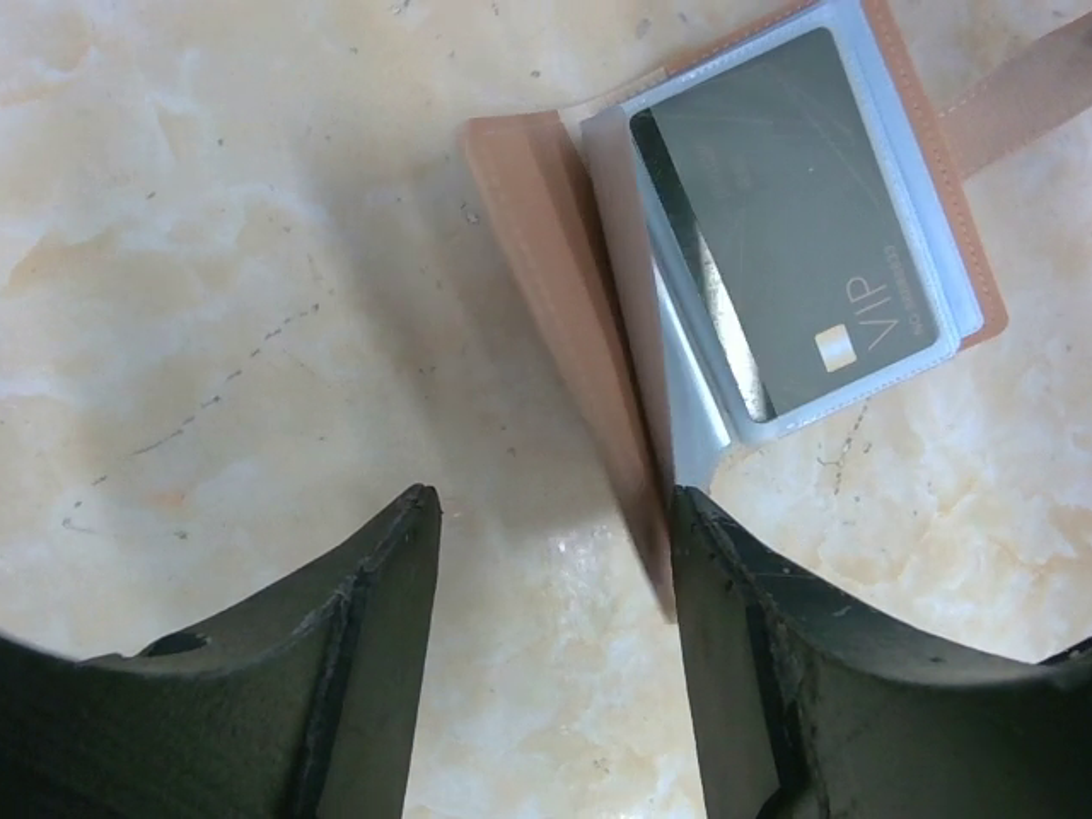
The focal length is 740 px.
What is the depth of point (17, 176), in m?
0.14
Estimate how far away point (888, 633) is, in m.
0.08
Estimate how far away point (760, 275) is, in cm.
19.1
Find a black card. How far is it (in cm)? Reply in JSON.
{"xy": [760, 157], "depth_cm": 18.5}
